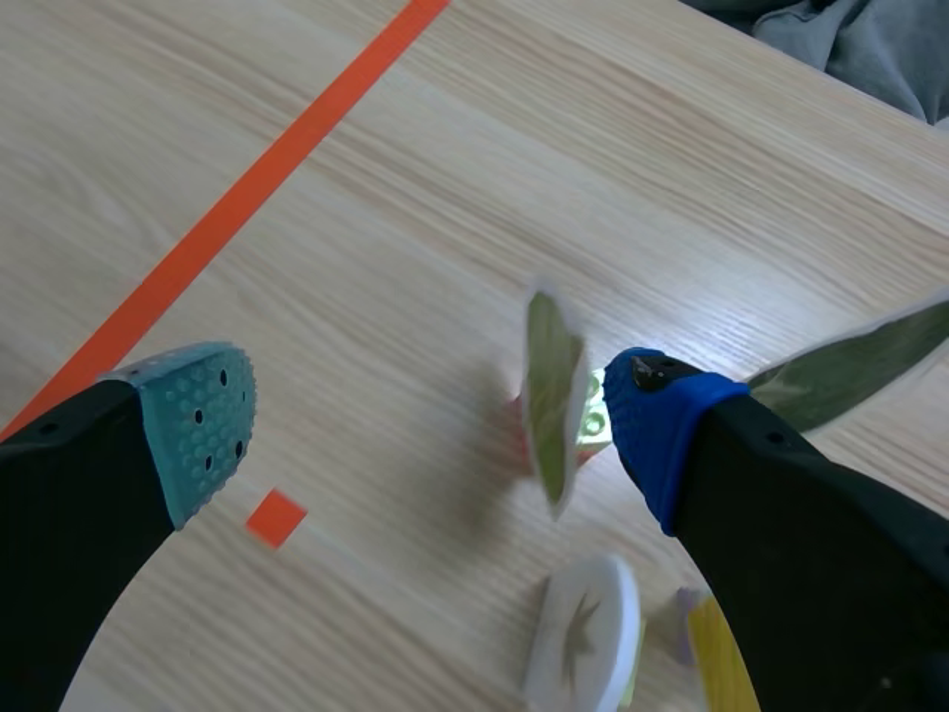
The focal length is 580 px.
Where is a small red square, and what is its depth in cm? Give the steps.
Pixel: (278, 515)
Edges: (260, 538), (289, 500)
Size in pixels = √((289 - 260)² + (538 - 500)²) = 48 px
Actual size ≈ 2.0 cm
Depth = focal length · actual size / size in pixels = 580 · 2.0 / 48 = 24.2 cm
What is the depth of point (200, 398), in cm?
10.9
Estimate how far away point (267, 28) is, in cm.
36.1
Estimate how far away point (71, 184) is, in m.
0.309
